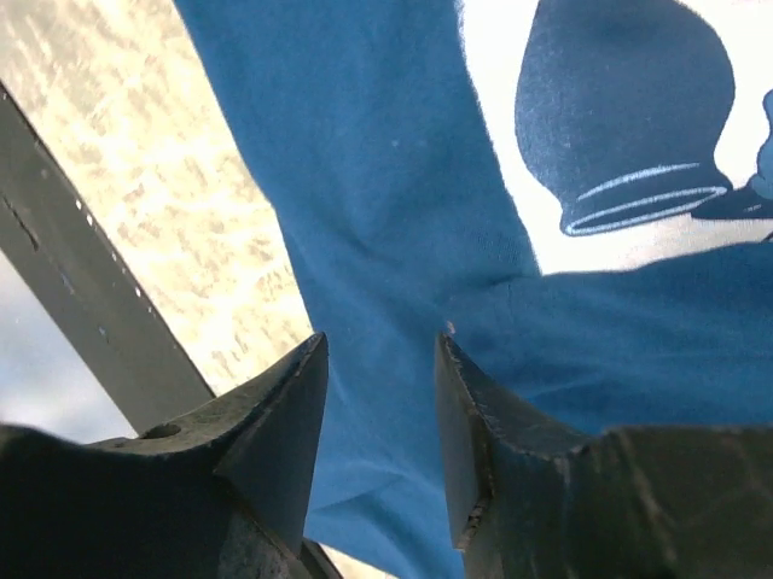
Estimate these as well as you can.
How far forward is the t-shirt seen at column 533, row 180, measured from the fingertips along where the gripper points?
about 0.047 m

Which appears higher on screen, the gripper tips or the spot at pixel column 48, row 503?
the gripper tips

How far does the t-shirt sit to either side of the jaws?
right by 0.050 m

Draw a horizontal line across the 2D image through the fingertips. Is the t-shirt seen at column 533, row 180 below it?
no

